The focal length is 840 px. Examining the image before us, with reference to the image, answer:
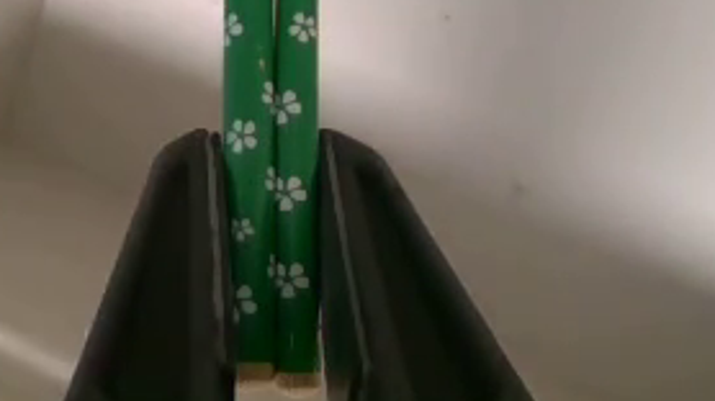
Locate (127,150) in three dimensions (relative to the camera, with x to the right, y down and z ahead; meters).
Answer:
(-0.094, -0.021, 0.333)

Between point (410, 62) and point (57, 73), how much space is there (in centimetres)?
14.0

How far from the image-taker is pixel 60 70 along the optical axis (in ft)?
1.066

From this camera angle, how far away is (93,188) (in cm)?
32.2

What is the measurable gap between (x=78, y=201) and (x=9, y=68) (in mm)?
60

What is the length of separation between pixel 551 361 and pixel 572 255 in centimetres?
4.4

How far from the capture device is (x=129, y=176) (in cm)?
33.4

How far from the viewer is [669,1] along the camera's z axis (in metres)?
0.314

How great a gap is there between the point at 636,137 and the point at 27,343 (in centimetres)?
22.7

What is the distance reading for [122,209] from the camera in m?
0.315

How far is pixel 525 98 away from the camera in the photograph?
0.326m

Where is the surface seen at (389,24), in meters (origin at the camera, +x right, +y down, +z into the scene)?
(0.011, -0.066, 0.320)

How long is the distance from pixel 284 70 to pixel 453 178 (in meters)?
0.222

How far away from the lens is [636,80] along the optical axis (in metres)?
0.322

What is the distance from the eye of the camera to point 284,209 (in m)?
0.115

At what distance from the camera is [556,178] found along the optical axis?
333 mm

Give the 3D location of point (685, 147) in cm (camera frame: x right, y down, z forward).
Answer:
(11.5, -1.9, 32.7)
